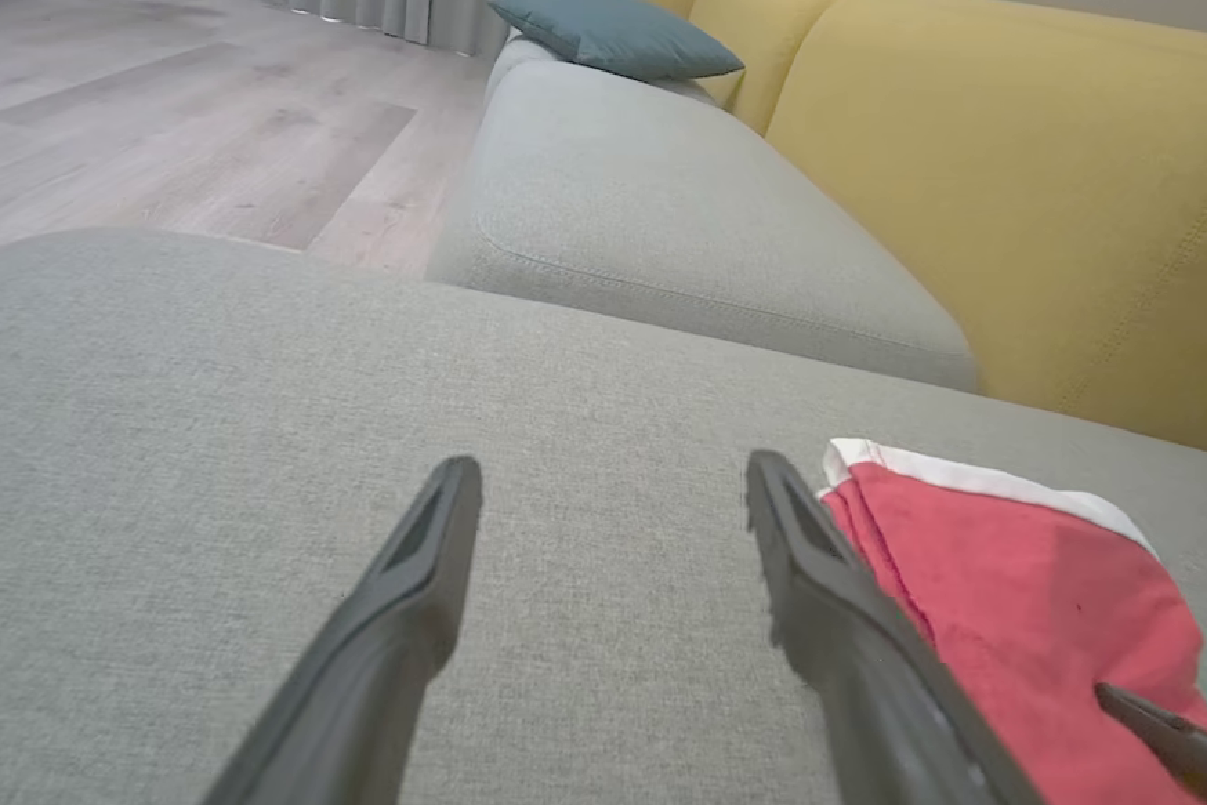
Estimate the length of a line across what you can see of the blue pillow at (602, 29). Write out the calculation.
Real size ~ 66.0 cm
Edge pixels: (491, 1), (743, 66)
Apparent size = sqrt((743 - 491)**2 + (66 - 1)**2) = 260 px
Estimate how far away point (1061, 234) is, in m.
0.678
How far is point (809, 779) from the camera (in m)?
0.195
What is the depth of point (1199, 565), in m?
0.343
